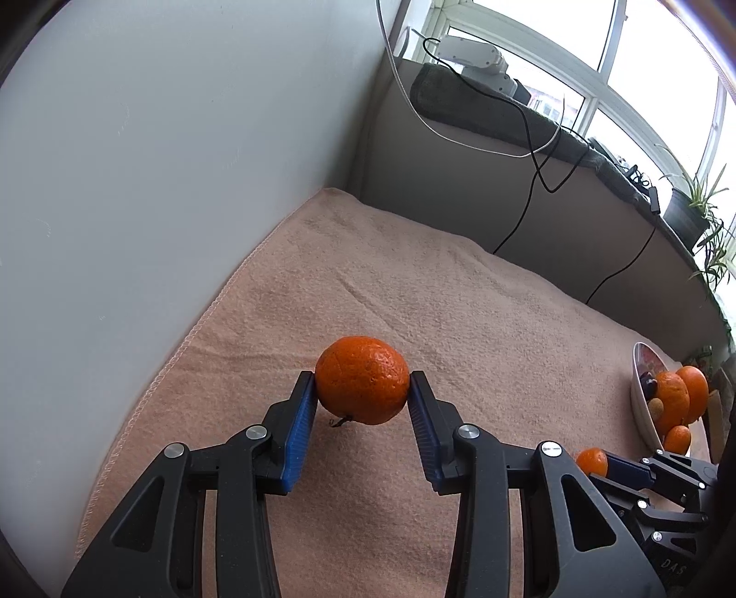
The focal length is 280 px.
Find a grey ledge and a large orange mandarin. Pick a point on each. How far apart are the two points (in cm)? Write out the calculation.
Grey ledge: pixel (483, 111), depth ≈ 29.9 cm
Large orange mandarin: pixel (362, 380), depth ≈ 10.1 cm
Difference in the image plane ≈ 34.4 cm
Depth difference = 29.9 − 10.1 = 19.8 cm
Distance = √(difference in the image plane² + depth difference²) = √(34.4² + 19.8²) = 39.7 cm
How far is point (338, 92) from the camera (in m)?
0.207
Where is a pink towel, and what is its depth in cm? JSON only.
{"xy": [414, 285], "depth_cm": 21.9}
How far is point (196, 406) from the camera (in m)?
0.111
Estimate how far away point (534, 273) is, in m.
0.297
